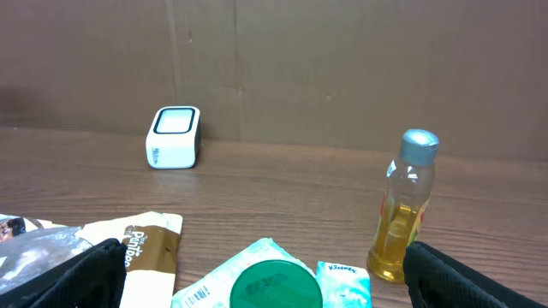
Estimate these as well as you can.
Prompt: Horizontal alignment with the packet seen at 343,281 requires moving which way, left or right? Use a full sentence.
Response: Relative to my fingers, the packet seen at 343,281 is on my right.

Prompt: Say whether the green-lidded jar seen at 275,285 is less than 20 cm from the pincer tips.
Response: Yep

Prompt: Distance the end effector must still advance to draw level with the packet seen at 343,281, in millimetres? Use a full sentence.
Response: Measured along the approach axis, the fingertips are short of the packet seen at 343,281 by 123 mm.

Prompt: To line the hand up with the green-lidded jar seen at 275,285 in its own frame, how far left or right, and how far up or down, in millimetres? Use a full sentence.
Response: The sideways and vertical offset from the gripper's axis to the green-lidded jar seen at 275,285 is 2 mm to the right and 90 mm down.

